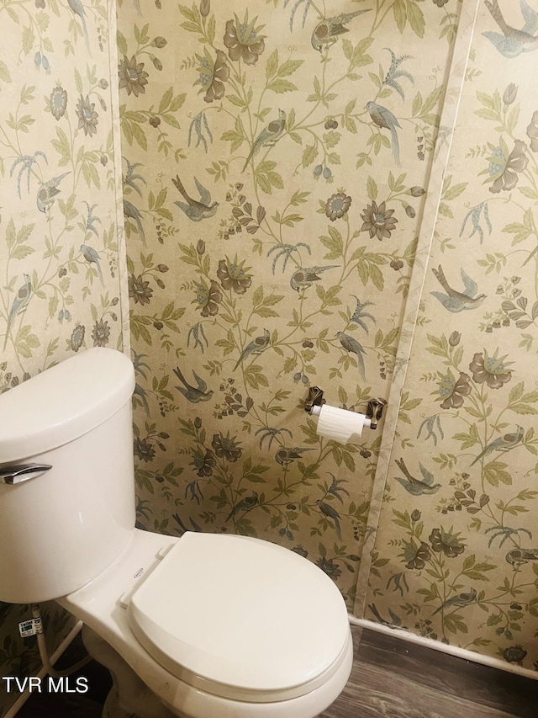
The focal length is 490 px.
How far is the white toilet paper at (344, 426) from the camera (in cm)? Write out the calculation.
Edge pixels: (317, 419), (362, 431)
Physical size ≈ 10.7 cm
Size in the image = √((362 − 317)² + (431 − 419)²) = 47 px
Distance from the camera = focal length × physical size ÷ size in the image = 490 × 10.7 ÷ 47 = 111.6 cm
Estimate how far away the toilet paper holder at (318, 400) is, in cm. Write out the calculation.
Edge pixels: (305, 398), (381, 416)
Physical size ≈ 18.5 cm
Size in the image = √((381 − 305)² + (416 − 398)²) = 78 px
Distance from the camera = focal length × physical size ÷ size in the image = 490 × 18.5 ÷ 78 = 116.2 cm
